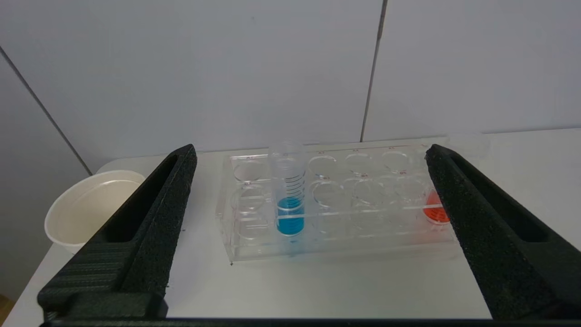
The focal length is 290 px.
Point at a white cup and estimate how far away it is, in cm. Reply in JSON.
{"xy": [85, 205], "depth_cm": 26.9}
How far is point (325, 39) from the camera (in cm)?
32.4
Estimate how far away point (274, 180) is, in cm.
25.0
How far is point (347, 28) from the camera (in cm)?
31.7
